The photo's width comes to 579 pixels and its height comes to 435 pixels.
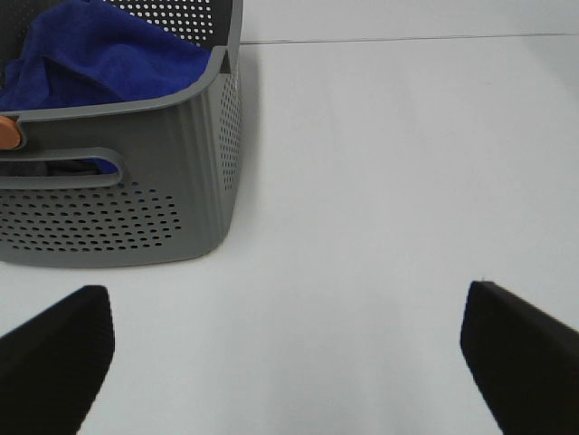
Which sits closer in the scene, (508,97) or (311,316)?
(311,316)

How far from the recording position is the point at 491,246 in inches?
17.35

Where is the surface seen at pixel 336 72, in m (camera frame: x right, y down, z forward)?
(0.069, -0.180, 0.642)

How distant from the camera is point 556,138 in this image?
55.3cm

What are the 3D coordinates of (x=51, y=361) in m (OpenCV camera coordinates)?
(-0.048, 0.033, 0.091)

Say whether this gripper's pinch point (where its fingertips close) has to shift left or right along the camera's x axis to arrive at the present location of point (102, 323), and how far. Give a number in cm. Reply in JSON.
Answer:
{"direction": "left", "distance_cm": 4.7}

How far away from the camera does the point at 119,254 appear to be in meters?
0.392

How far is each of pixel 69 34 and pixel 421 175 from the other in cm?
40.0

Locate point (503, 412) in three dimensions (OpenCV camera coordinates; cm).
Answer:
(5.0, 4.9, 10.4)

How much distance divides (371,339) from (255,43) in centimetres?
48.8

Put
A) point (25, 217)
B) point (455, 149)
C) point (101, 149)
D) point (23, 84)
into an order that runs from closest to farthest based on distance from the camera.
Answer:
1. point (101, 149)
2. point (25, 217)
3. point (23, 84)
4. point (455, 149)

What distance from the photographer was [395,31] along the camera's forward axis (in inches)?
28.41

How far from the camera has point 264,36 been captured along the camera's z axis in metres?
0.704

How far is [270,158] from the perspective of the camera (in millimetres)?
520

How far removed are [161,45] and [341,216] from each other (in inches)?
11.49

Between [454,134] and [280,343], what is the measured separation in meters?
0.343

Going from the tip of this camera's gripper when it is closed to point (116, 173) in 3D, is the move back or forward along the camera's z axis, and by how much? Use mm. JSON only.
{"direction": "forward", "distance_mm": 186}

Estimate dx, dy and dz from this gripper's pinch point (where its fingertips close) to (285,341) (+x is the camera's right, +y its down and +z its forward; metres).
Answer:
(-0.002, 0.088, 0.253)

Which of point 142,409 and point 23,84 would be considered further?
point 23,84

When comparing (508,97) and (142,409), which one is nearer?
(142,409)

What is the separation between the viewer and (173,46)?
539 millimetres

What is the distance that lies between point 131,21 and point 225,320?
34.5 cm

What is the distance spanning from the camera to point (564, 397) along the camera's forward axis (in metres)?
0.083

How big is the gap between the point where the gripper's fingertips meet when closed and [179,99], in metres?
0.182

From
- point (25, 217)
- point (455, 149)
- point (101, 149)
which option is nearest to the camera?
point (101, 149)

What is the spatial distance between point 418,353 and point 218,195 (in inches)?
8.27

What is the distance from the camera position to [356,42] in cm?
69.8
